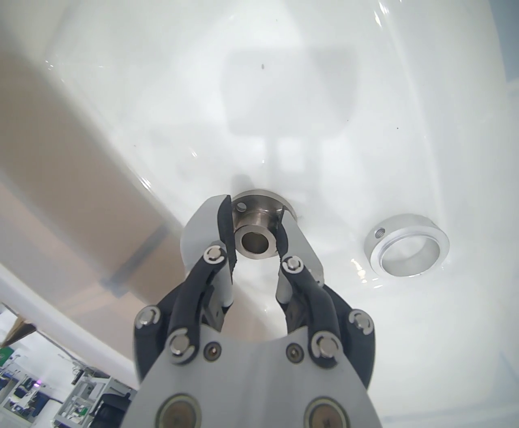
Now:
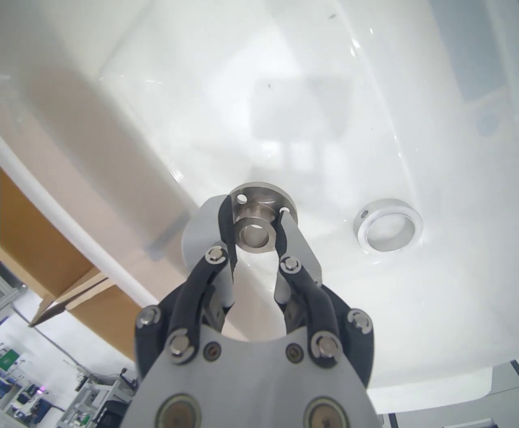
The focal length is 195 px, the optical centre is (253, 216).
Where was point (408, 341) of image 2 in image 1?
[414, 359]
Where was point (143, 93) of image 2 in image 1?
[99, 79]
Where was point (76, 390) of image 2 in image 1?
[72, 383]
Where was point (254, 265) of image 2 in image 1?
[247, 284]
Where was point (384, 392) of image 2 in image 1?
[383, 402]
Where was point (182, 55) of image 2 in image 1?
[145, 26]
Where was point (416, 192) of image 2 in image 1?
[443, 207]
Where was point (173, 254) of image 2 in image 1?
[142, 285]
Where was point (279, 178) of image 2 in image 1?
[276, 188]
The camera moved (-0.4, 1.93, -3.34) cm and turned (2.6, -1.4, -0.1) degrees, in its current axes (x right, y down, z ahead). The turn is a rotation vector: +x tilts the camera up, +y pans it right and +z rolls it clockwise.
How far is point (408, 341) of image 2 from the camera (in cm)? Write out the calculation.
In image 1: (414, 359)
Lens distortion: too large to triangulate
Depth by eye ~ 23.0 cm
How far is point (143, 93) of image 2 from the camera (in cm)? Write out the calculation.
In image 1: (99, 79)
Lens distortion: too large to triangulate
Depth by eye ~ 15.4 cm
